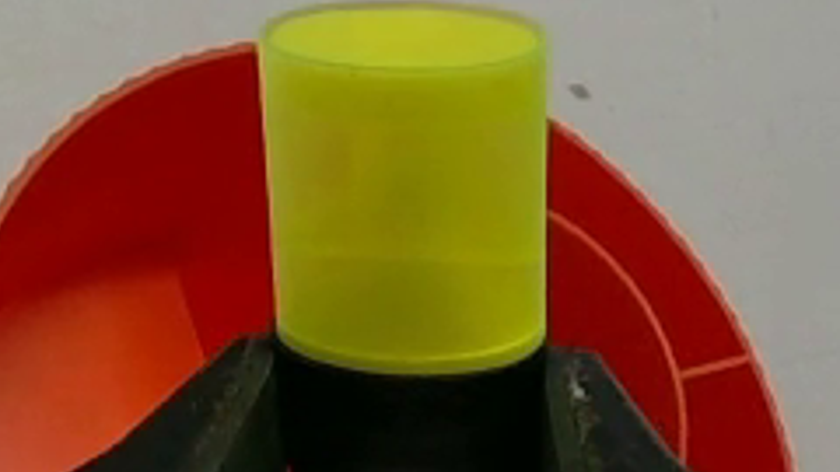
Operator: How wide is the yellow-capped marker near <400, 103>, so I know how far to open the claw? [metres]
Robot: My estimate is 0.025 m.
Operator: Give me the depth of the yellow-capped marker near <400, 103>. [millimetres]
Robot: The yellow-capped marker near <400, 103> sits about 118 mm away.
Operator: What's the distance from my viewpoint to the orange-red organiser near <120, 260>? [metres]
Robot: Estimated at 0.282 m.
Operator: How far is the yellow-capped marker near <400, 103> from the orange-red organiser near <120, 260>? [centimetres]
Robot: 17.8 cm
